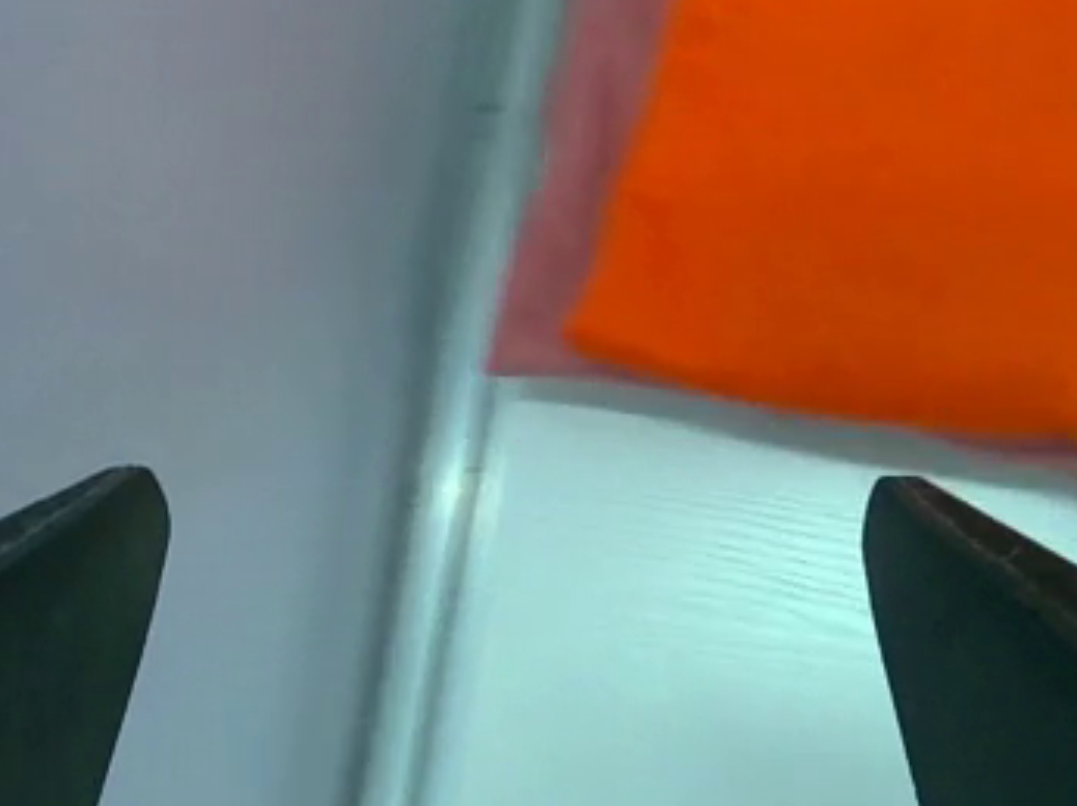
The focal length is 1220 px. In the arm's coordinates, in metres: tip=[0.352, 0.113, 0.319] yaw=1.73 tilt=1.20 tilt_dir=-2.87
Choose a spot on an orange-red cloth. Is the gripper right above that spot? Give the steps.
Orange-red cloth: at (1022, 144)
Going straight down, the gripper lands at: (777, 650)
Offset right in the image: about 0.089 m
Offset up in the image: about 0.141 m
Image right, in the arm's axes = (cos(yaw), sin(yaw)) = (cos(1.73), sin(1.73)) = (-0.159, 0.987)
Image up, in the arm's axes = (-sin(yaw), cos(yaw)) = (-0.987, -0.159)
Move = offset right * image right + offset up * image up = 0.089 * (-0.159, 0.987) + 0.141 * (-0.987, -0.159) = (-0.153, 0.065) m
Goal = tip + move = (0.352, 0.113) + (-0.153, 0.065) = (0.199, 0.178) m
Distance to move = sqrt((-0.153)^2 + 0.065^2) = 0.166 m
Lined up (within 0.02 m)? 0.166 >= 0.02, so no
